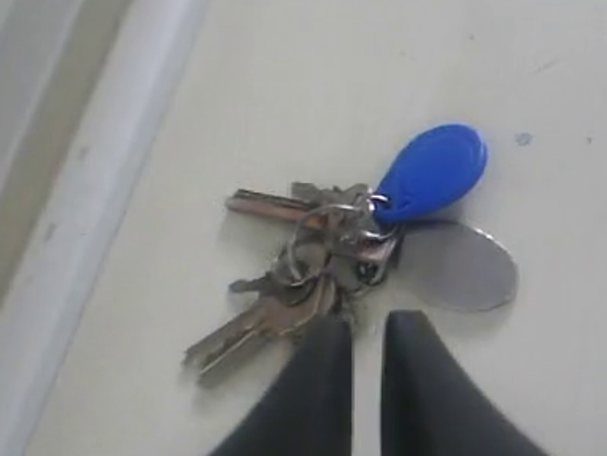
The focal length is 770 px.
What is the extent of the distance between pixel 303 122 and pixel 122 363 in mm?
95

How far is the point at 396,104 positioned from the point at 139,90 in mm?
93

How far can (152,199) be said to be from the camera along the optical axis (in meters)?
0.262

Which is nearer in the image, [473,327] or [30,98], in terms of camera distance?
[473,327]

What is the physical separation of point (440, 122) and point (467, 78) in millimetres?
16

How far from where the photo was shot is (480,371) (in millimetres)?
208

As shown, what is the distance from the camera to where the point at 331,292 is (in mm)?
226

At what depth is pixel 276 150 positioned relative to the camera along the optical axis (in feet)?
0.823

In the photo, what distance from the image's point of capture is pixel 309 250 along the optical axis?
232 millimetres

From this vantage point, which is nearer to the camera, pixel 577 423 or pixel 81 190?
pixel 577 423

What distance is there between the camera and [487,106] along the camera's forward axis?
22.9 centimetres

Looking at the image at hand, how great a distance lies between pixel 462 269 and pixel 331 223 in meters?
0.041

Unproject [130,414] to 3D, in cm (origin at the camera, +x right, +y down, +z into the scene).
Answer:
(-5.3, 5.7, 24.3)

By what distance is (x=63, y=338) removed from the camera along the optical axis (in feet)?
0.849

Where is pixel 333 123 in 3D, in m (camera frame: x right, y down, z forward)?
(0.010, -0.033, 0.246)

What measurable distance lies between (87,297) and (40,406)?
0.036 metres

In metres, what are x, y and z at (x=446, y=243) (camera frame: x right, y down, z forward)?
(0.041, 0.005, 0.220)

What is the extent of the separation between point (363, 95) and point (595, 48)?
71 mm

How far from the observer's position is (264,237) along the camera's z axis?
243 millimetres

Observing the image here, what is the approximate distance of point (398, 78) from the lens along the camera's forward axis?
24.3 centimetres

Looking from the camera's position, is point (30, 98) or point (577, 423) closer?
point (577, 423)
